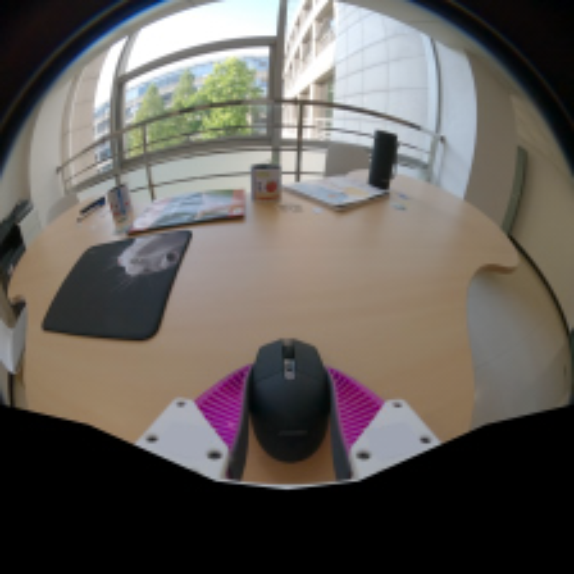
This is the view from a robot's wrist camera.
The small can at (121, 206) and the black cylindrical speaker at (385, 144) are 83.0 cm apart.
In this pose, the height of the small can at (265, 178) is 8.5 cm.
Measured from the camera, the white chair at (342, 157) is 126.0 cm away.
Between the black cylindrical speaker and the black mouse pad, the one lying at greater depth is the black cylindrical speaker.
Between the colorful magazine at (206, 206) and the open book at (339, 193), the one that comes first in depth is the colorful magazine.
